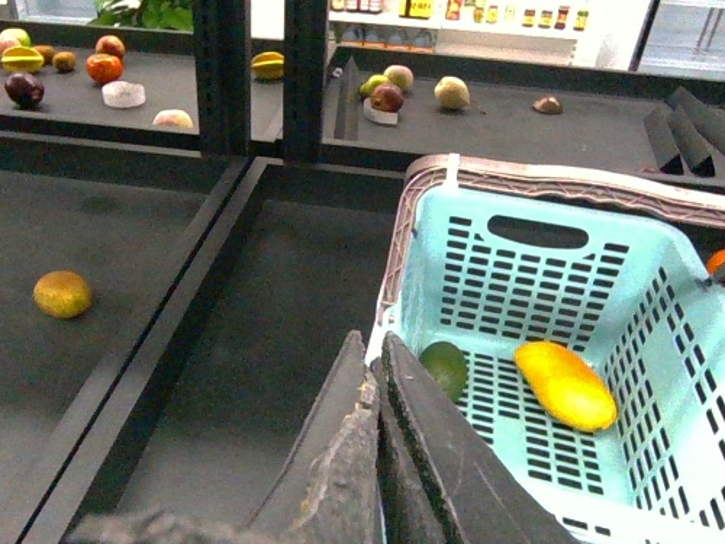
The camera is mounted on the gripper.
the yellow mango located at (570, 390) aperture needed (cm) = 7
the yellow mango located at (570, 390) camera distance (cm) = 59
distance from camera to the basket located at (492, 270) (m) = 0.66
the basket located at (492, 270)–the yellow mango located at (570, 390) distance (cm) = 15
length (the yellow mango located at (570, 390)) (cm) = 12
